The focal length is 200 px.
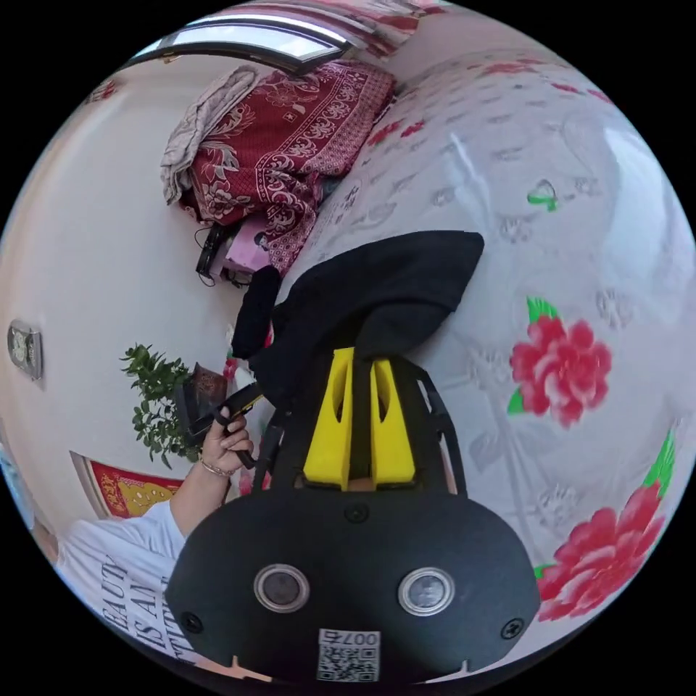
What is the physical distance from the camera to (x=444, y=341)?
159 millimetres

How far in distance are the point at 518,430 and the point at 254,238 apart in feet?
2.23

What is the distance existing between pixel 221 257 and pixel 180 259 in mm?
290

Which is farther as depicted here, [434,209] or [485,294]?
[434,209]

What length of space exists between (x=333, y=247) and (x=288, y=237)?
261 millimetres

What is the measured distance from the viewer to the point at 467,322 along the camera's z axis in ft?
0.48

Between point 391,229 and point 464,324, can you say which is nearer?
point 464,324

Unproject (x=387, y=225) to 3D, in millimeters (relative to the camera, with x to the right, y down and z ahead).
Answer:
(55, -185, 251)

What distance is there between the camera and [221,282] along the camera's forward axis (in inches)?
29.35

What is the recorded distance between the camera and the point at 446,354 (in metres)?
0.16

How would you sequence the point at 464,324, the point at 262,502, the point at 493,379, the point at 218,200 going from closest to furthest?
the point at 262,502, the point at 493,379, the point at 464,324, the point at 218,200

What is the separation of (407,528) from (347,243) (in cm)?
36.9

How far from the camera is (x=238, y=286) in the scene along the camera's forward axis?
72.7cm

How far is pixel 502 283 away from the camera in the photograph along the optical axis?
0.418 ft

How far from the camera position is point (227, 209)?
41.5 cm

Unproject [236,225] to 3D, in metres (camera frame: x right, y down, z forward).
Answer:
(-0.350, -0.407, 0.498)

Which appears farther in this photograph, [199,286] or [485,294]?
[199,286]

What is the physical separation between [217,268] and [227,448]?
2.063 feet

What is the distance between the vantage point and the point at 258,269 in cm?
52.5

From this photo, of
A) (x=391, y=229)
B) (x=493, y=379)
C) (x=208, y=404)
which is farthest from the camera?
(x=208, y=404)

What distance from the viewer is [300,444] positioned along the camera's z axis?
2.67 inches

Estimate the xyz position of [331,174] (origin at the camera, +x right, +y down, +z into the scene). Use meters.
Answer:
(-0.048, -0.505, 0.431)

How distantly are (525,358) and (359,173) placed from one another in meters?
0.54
